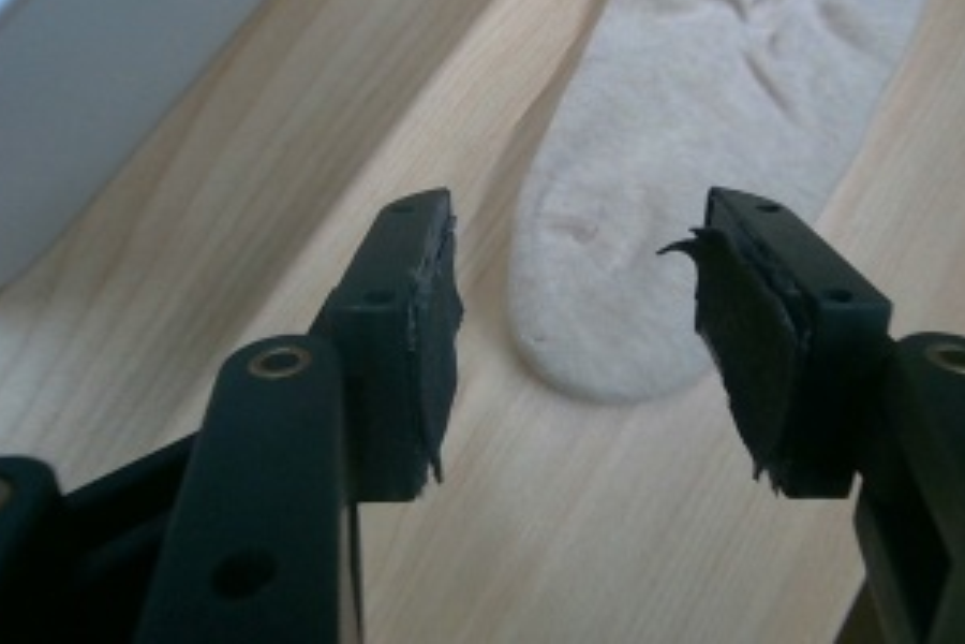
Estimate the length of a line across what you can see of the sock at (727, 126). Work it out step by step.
True size ≈ 8.3 cm
Edge pixels: (584, 57), (839, 180)
Size in pixels = √((839 - 584)² + (180 - 57)²) = 283 px
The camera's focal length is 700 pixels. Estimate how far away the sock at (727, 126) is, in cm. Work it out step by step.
Distance = focal length × true size / size in pixels = 700 × 8.3 / 283 = 20.5 cm
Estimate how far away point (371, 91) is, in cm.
17.7
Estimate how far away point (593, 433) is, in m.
0.180
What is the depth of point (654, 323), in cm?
18.7
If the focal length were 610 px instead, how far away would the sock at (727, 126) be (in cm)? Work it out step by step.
Distance = focal length × true size / size in pixels = 610 × 8.3 / 283 = 17.9 cm
